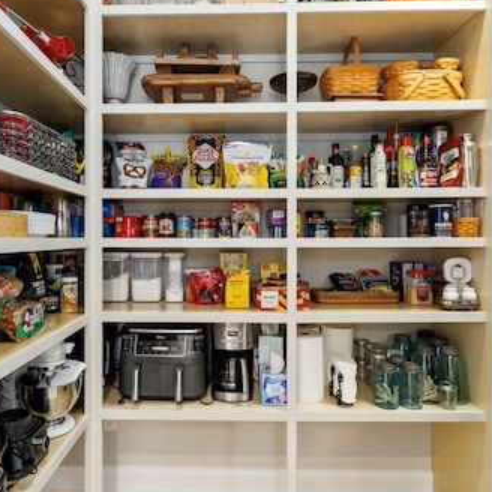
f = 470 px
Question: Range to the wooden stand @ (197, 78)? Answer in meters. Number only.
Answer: 2.037

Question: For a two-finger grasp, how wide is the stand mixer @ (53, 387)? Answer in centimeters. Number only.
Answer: 21.7

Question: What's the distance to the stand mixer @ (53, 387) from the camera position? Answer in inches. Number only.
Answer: 65.1

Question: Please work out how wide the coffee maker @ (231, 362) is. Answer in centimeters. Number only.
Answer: 17.6

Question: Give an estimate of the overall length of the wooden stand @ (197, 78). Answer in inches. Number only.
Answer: 20.5

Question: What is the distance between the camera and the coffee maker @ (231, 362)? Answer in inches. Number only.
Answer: 81.2

